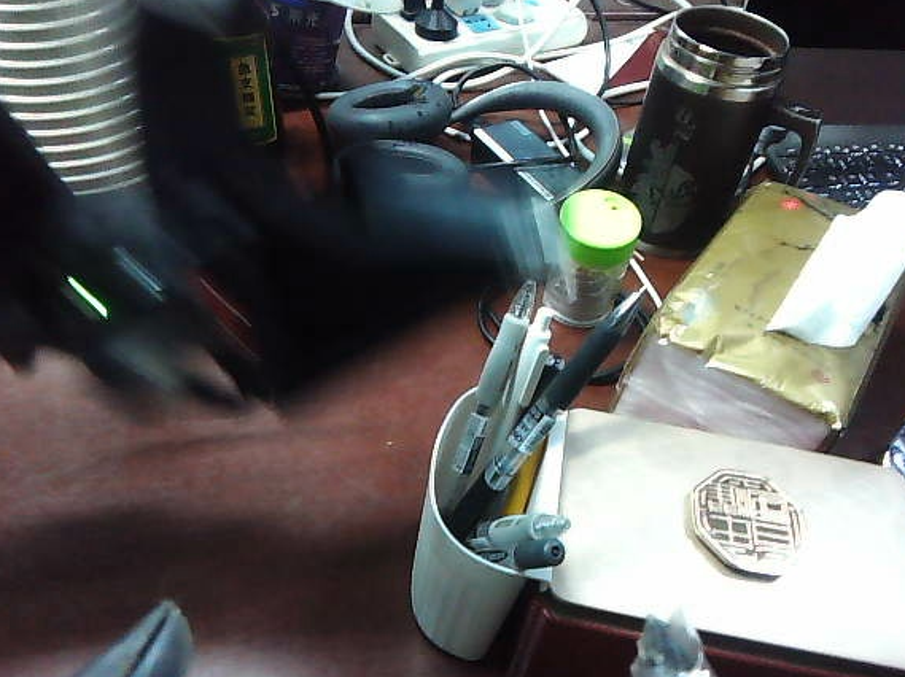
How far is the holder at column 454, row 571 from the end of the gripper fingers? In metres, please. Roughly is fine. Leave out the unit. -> 0.19
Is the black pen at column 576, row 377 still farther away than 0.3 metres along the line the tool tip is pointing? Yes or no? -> no
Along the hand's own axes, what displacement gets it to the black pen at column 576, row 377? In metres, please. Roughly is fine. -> right: 0.04, then down: 0.08, then forward: 0.17
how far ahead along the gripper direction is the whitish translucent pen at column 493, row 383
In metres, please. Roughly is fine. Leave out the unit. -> 0.18
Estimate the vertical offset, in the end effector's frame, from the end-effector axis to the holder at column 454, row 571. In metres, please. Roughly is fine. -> down: 0.14
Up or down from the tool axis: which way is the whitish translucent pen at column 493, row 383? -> down
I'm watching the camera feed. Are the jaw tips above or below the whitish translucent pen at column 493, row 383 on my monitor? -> below
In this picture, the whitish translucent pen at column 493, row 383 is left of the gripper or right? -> right
